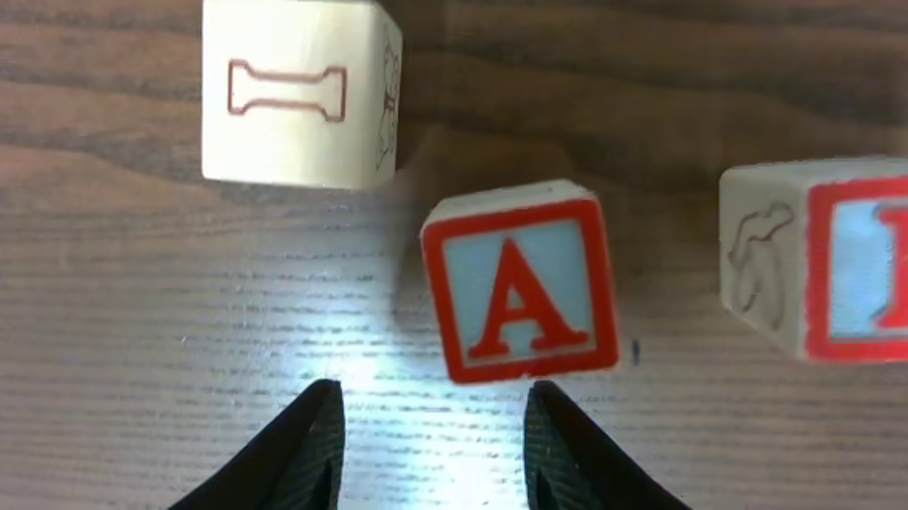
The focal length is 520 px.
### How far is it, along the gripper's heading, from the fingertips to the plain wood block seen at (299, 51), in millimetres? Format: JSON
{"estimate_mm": 15}

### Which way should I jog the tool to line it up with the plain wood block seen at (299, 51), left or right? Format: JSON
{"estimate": "left"}

